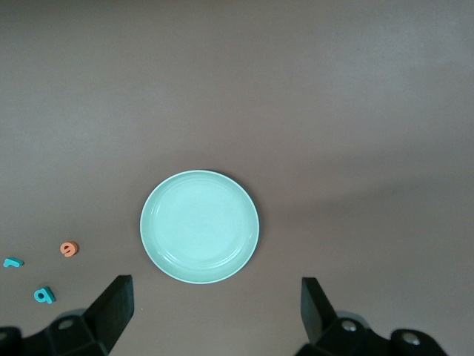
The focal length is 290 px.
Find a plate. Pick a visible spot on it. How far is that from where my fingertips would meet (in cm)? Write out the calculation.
Where the fingertips would meet: at (219, 283), depth ~ 16.4 cm
Plate: at (200, 226), depth ~ 49.7 cm
Forward = object depth - fingertip depth = 49.7 - 16.4 = 33.3 cm
Right of the fingertips ~ -5.6 cm
Down from the fingertips ~ 2.2 cm
Straight-line distance = sqrt(forward**2 + right**2 + down**2) = sqrt(33.3**2 + (-5.6)**2 + 2.2**2) = 33.8 cm
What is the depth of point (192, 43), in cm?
44.8
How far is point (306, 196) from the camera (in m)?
0.494
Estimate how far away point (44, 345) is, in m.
0.098
